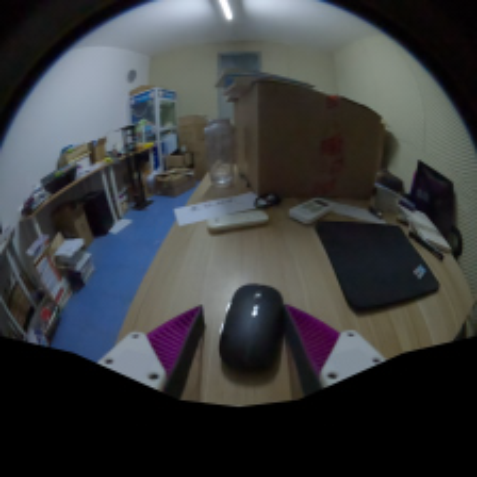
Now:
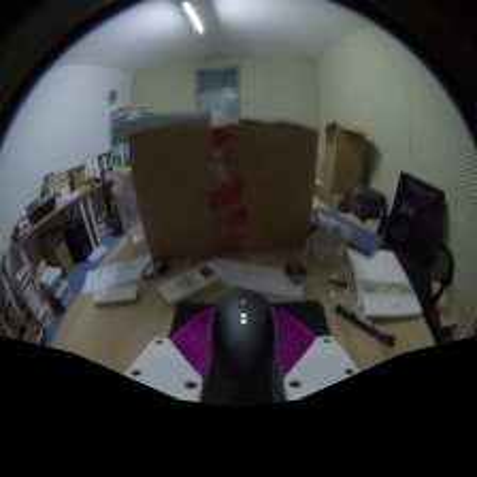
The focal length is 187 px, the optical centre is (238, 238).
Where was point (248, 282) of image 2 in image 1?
[350, 213]
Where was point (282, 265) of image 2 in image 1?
[365, 206]
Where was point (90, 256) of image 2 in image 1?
[111, 229]
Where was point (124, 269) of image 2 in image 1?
[226, 203]
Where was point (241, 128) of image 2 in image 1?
[341, 102]
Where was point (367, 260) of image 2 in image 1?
[412, 213]
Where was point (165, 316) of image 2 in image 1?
[307, 233]
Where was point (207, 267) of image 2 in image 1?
[319, 200]
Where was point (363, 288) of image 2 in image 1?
[418, 226]
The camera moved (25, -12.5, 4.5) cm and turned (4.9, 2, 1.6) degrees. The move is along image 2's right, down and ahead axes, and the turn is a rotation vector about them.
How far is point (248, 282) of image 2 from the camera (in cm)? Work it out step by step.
In image 1: (350, 213)
Lens distortion: too large to triangulate
Depth by eye ~ 37.9 cm
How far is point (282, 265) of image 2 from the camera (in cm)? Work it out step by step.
In image 1: (365, 206)
Lens distortion: too large to triangulate
Depth by eye ~ 42.8 cm
